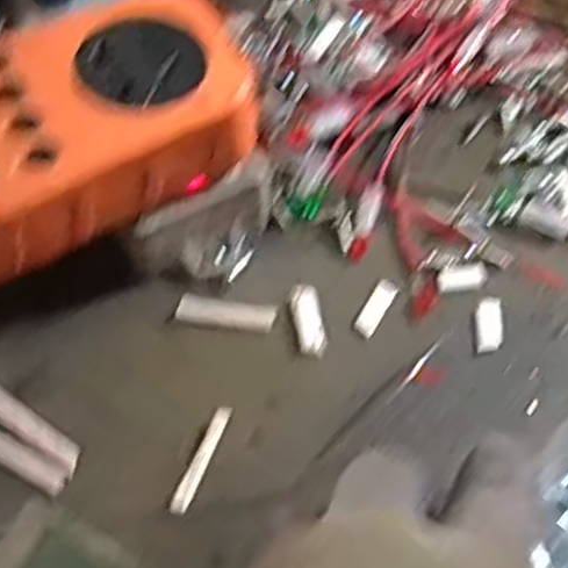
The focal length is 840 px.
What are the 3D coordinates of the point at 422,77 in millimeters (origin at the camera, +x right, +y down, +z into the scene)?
(57, -84, 350)

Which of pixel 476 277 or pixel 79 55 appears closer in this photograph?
pixel 79 55

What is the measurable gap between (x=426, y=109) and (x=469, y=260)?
0.242ft

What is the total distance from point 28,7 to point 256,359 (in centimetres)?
16.4

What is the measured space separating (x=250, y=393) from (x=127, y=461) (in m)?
0.05

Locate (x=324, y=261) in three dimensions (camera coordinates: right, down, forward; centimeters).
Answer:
(1.5, -0.8, 30.8)

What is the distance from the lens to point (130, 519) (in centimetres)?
25.6

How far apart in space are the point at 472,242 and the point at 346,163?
57 mm

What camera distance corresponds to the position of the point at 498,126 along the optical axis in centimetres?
34.8

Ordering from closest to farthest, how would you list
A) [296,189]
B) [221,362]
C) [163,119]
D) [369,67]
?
1. [163,119]
2. [221,362]
3. [296,189]
4. [369,67]

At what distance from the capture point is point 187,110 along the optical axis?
0.26 meters

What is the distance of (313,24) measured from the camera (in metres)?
0.37

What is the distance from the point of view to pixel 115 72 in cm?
26.4

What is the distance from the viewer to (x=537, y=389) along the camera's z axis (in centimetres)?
28.1

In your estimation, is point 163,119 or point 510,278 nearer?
point 163,119

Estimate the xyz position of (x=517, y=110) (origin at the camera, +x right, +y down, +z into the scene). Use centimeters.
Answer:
(9.6, -7.1, 35.0)

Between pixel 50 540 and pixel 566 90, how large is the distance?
0.27 m

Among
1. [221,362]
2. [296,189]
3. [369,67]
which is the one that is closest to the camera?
[221,362]

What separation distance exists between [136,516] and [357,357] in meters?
0.09

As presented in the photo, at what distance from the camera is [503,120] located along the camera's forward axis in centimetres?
34.8

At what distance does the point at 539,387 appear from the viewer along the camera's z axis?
28.2cm

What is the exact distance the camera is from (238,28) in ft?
1.20

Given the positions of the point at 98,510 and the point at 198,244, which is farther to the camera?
the point at 198,244
